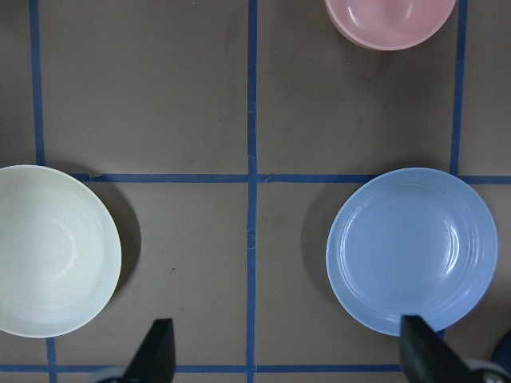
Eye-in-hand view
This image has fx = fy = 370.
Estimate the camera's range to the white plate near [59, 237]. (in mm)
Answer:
435mm
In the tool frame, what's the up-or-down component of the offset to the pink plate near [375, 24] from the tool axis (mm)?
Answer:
Up 216mm
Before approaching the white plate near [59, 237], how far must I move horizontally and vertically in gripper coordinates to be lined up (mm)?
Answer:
Left 245mm; down 27mm
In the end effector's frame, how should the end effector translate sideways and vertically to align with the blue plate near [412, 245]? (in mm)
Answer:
Right 175mm; down 39mm
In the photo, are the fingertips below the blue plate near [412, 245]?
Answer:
Yes
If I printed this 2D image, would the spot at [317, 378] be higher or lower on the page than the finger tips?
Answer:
Lower
